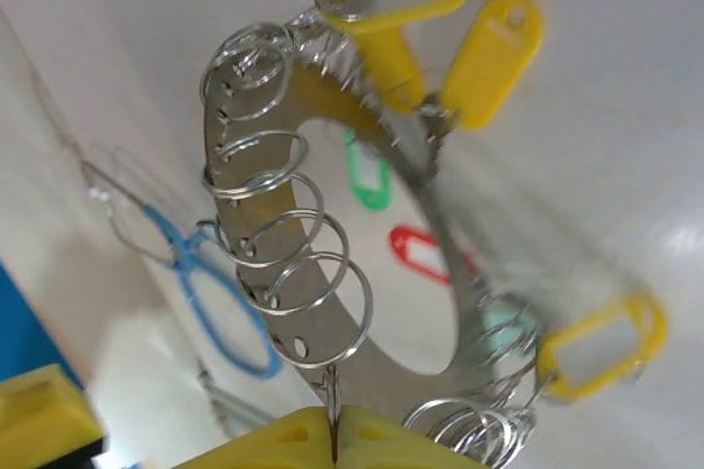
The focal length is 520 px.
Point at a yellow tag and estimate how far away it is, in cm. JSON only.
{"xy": [503, 41], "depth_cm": 16.1}
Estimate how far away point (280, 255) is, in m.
0.103
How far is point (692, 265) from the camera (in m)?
0.157
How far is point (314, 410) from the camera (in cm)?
8.7
